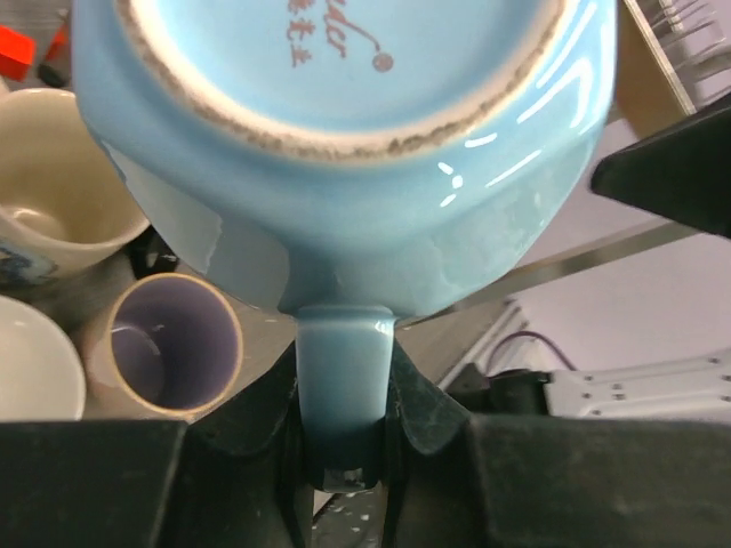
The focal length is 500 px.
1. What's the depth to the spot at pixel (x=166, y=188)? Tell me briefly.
Depth: 0.070 meters.
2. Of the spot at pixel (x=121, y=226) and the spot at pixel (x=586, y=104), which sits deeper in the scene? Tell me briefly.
Probably the spot at pixel (x=121, y=226).
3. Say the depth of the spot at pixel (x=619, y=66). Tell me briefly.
Looks like 0.284 meters.
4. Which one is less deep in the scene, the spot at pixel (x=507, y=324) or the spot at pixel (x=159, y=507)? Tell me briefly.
It looks like the spot at pixel (x=159, y=507) is nearer.
